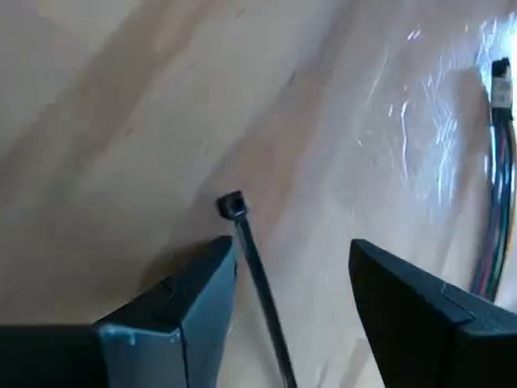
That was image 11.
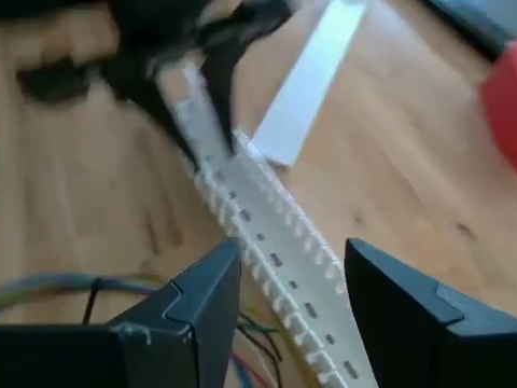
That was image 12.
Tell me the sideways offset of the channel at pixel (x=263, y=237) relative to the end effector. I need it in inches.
Left by 0.4 inches

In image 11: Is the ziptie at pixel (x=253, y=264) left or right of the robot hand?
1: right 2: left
2: left

